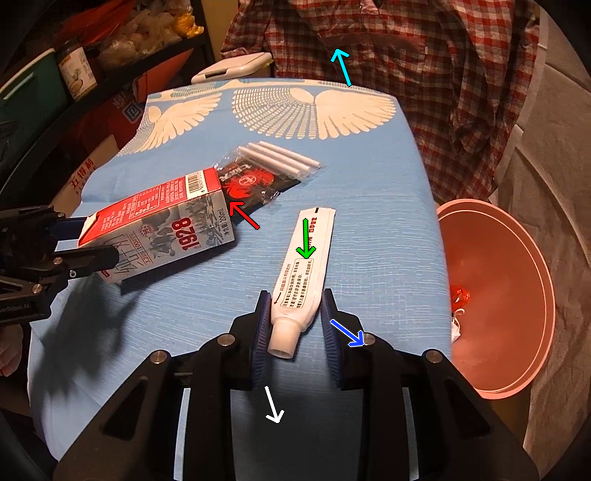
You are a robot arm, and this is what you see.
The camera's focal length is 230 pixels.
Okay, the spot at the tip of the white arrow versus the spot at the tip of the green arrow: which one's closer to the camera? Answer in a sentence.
The closer one is the spot at the tip of the white arrow.
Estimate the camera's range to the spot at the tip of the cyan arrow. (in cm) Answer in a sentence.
It's about 45.6 cm away.
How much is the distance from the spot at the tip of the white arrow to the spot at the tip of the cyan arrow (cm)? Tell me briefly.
Somewhere around 74.2 cm.
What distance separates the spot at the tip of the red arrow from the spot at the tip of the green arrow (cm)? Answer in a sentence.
That's roughly 9.2 cm.
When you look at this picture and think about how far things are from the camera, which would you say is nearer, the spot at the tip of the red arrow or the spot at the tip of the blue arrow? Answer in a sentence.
The spot at the tip of the blue arrow is the nearer one.
